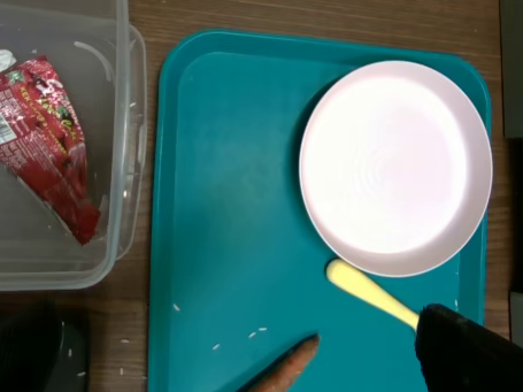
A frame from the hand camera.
Measuring x from the photo's centre, increasing to the right, is the red wrapper's horizontal error negative or positive?
=> negative
Which image half, left or right, should the arm drop a lid in so it shares a side with the red wrapper?
=> left
